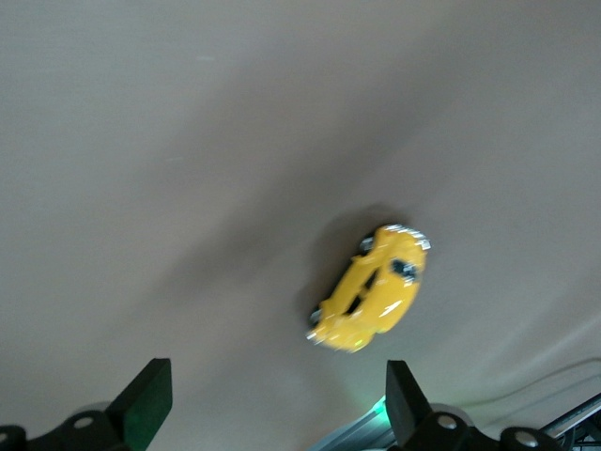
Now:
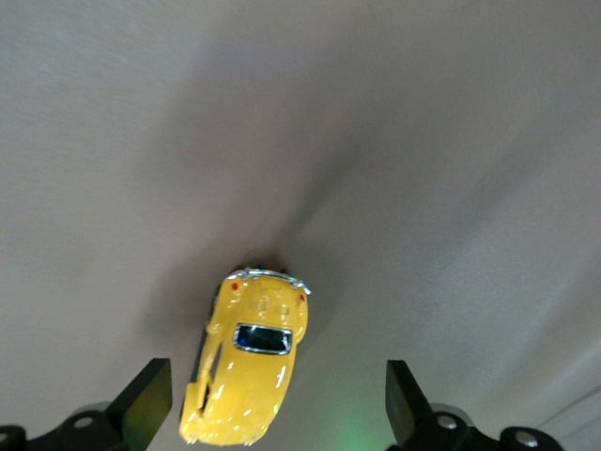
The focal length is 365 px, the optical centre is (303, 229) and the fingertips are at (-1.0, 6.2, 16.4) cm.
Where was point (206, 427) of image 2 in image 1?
[342, 327]
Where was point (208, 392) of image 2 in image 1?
[360, 299]
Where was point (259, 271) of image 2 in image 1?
[400, 228]
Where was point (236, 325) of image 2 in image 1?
[389, 259]
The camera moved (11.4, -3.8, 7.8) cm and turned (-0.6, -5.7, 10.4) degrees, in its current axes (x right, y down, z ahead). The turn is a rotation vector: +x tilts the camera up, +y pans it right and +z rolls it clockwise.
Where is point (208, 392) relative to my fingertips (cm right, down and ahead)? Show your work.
In image 1: (360, 299)
Lens distortion: small
Corrected for the turn = (360, 299) rotated by (0.6, 5.7, -10.4) degrees = (409, 282)
Parallax in x = 409 - 208 = 201 px
Pixels from centre = 409 - 303 = 106 px
Depth = (focal length * move right - pixels from centre * move ahead) / parallax = (365 * 11.4 - 106 * 7.8) / 201 = (4161 - 826.8) / 201 = 3334.2 / 201 = 16.6 cm
Right of the camera = (x - centre x) * depth / focal length = (208 - 303) * 16.6 / 365 = -4.3 cm
Down from the camera = (y - centre y) * depth / focal length = (392 - 229) * 16.6 / 365 = 7.4 cm
Offset = (right, down, depth) - fingertips = (-4.3, 7.4, 16.6) - (-1.0, 6.2, 16.4) = (-3.3, 1.2, 0.2) cm
Between the fingers? maybe
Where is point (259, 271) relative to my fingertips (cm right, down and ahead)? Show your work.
In image 1: (400, 228)
Lens distortion: small
Corrected for the turn = (400, 228) rotated by (0.6, 5.7, -10.4) degrees = (438, 203)
Parallax in x = 438 - 259 = 179 px
Pixels from centre = 438 - 303 = 135 px
Depth = (focal length * move right - pixels from centre * move ahead) / parallax = (365 * 11.4 - 135 * 7.8) / 179 = (4161 - 1053) / 179 = 3108 / 179 = 17.4 cm
Right of the camera = (x - centre x) * depth / focal length = (259 - 303) * 17.4 / 365 = -2.1 cm
Down from the camera = (y - centre y) * depth / focal length = (271 - 229) * 17.4 / 365 = 2.0 cm
Offset = (right, down, depth) - fingertips = (-2.1, 2.0, 17.4) - (-1.0, 6.2, 16.4) = (-1.1, -4.2, 1.0) cm
Between the fingers? no
